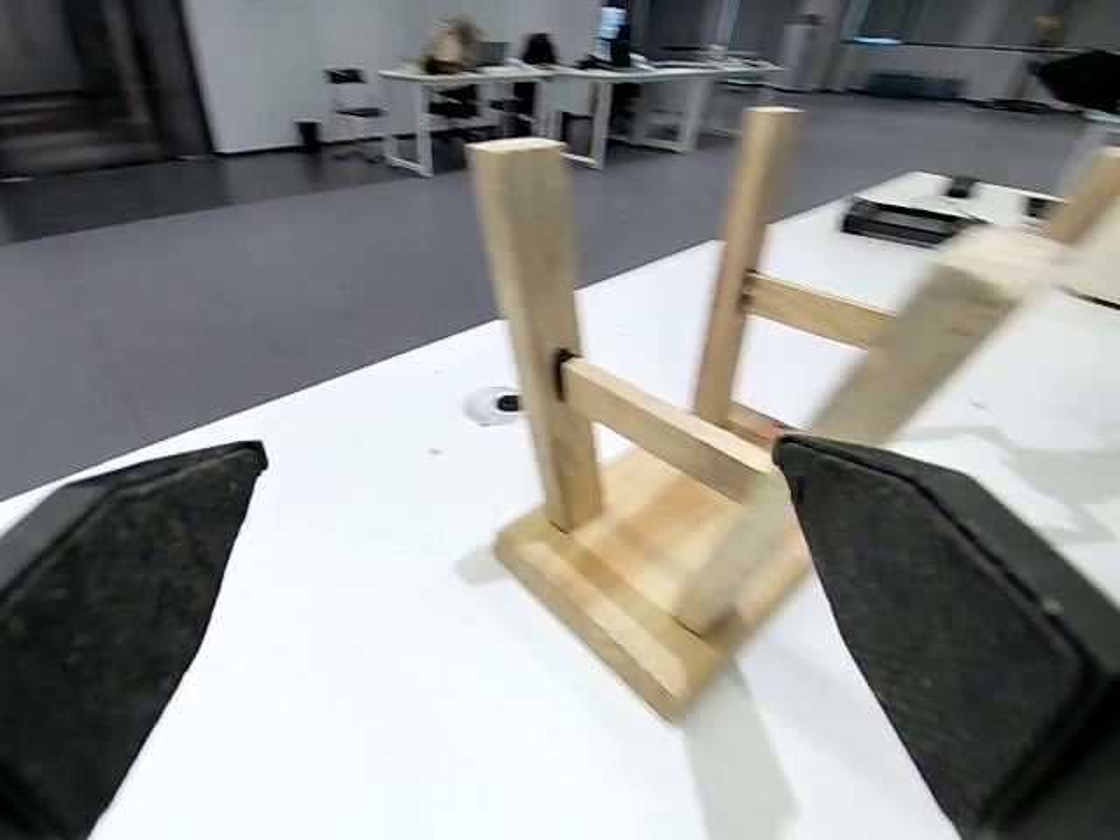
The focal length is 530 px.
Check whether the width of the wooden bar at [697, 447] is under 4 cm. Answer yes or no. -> yes
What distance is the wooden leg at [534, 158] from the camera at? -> Around 0.205 m.
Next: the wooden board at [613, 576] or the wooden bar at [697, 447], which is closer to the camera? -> The wooden bar is closest.
